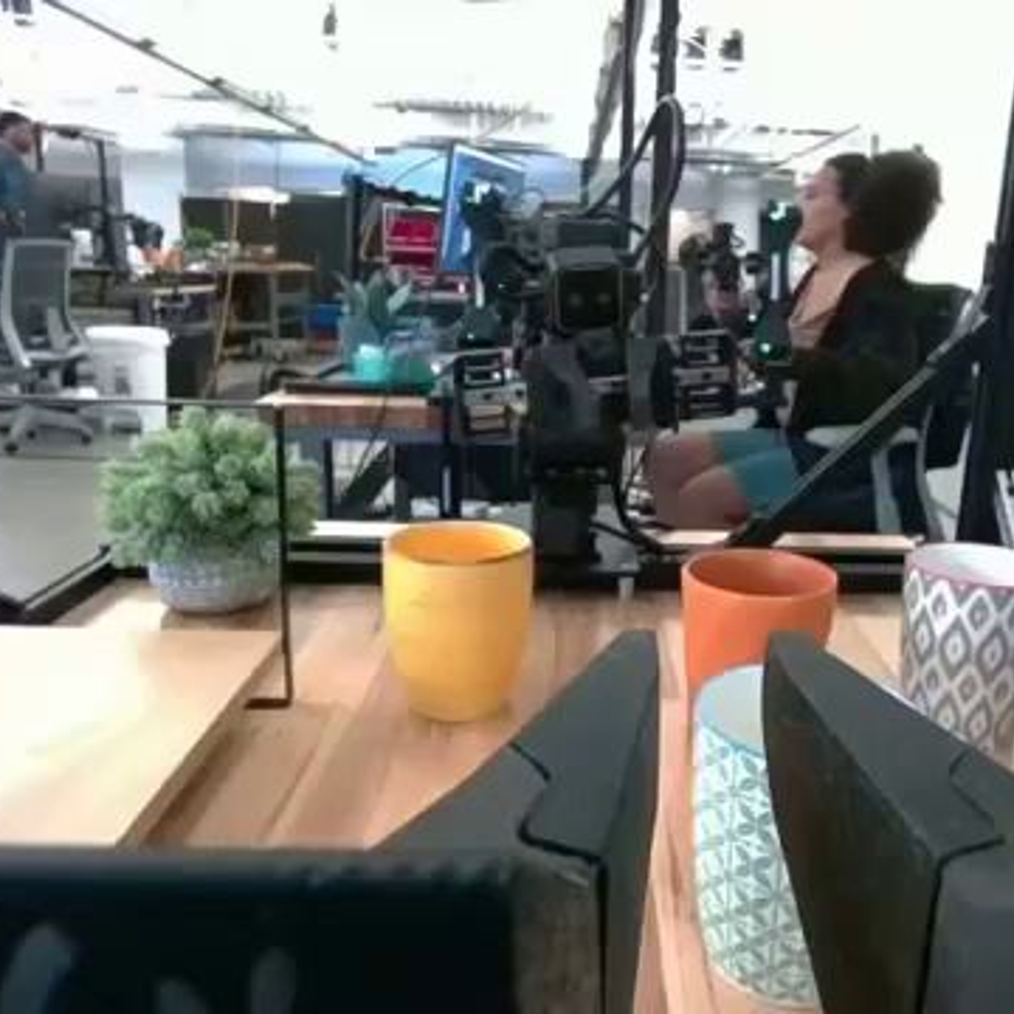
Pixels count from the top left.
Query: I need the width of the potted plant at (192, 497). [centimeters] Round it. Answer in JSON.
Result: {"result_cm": 12}
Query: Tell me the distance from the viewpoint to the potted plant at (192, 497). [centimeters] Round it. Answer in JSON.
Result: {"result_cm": 61}
